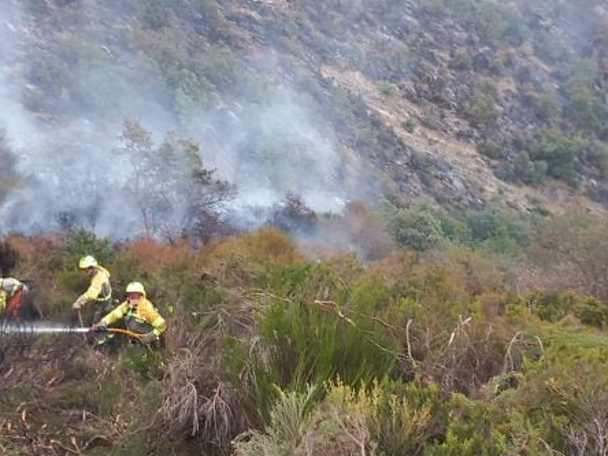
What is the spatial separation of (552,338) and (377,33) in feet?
70.8

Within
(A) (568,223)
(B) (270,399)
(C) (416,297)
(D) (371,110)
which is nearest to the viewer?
(B) (270,399)

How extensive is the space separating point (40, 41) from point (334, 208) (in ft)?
21.6

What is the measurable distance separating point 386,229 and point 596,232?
4036 mm

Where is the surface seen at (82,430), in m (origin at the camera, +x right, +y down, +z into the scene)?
(-1.21, 1.10, 5.13)

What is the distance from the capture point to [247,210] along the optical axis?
16.1 metres

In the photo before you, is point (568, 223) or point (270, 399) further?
point (568, 223)

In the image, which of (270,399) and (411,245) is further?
(411,245)

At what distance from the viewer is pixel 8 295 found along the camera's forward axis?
7.18 m

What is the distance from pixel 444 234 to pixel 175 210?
6191 mm

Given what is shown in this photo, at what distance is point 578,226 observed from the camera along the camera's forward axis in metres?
15.8

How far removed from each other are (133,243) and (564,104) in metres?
17.6

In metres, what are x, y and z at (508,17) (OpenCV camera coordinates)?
(6.45, -6.66, 28.33)

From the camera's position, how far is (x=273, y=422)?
3966 millimetres

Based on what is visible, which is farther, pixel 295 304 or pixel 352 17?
pixel 352 17

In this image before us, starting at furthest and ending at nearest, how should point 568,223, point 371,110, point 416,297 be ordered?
point 371,110, point 568,223, point 416,297

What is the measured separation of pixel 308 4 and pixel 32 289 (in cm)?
1832

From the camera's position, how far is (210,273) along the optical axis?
6.72 metres

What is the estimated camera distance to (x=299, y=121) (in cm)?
2001

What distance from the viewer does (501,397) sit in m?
3.88

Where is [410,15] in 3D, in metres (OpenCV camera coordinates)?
(3.16, -6.33, 26.78)

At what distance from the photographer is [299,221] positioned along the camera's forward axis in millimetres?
16507

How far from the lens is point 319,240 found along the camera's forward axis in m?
16.1
